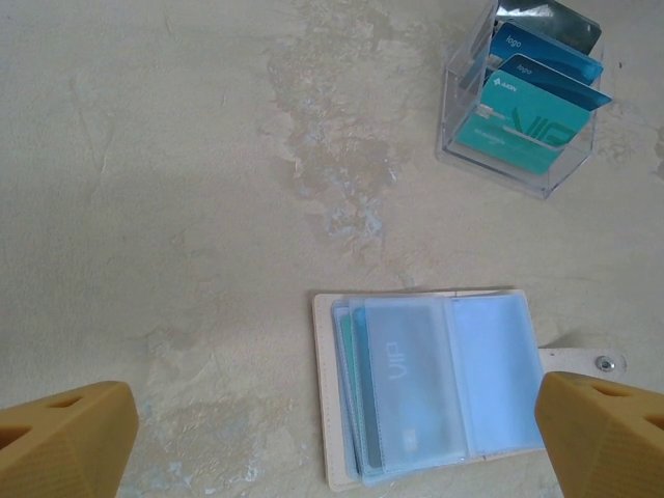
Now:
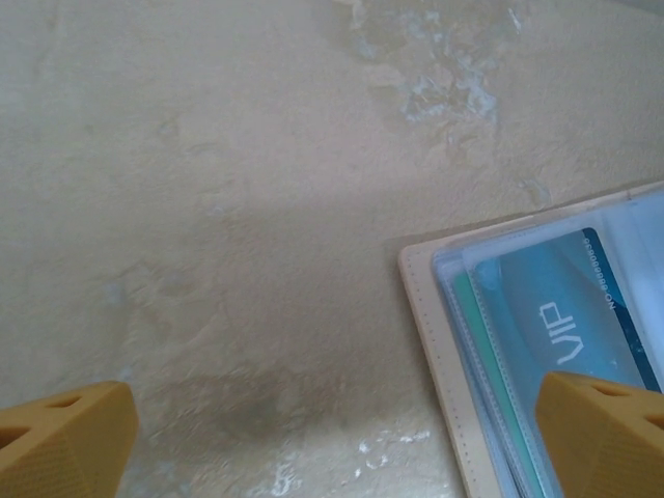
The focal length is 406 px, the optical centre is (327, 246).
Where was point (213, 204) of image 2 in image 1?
[207, 289]
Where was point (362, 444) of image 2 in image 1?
[303, 443]
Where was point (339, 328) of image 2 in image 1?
[288, 368]
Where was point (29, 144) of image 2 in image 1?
[82, 248]
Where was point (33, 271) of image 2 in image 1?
[84, 335]
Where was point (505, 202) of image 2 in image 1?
[388, 287]
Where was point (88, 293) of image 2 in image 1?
[122, 349]
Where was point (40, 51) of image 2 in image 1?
[91, 185]
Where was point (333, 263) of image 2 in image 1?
[284, 326]
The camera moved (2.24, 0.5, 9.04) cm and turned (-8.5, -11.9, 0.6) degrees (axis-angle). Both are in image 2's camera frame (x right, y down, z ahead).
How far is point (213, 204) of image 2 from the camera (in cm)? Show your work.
In image 1: (207, 289)
Lens distortion: small
Corrected for the turn = (207, 289) rotated by (8.5, 11.9, -0.6) degrees = (295, 229)
Parallax in x = 295 − 213 = 82 px
Pixels from centre = 295 − 327 = -32 px
Depth = (focal length × move right − pixels from centre × move ahead) / parallax = (406 × 2.24 − (-32) × 9.04) / 82 = (909.44 − (-289.28)) / 82 = 1198.72 / 82 = 14.6 cm
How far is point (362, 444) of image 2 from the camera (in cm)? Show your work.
In image 1: (303, 443)
Lens distortion: small
Corrected for the turn = (303, 443) rotated by (8.5, 11.9, -0.6) degrees = (389, 374)
Parallax in y = 374 − 444 = -70 px
Pixels from centre = 374 − 246 = 128 px
Depth = (focal length × move down − pixels from centre × move ahead) / parallax = (406 × 0.5 − 128 × 9.04) / (-70) = (203 − 1157.12) / (-70) = -954.12 / (-70) = 13.6 cm
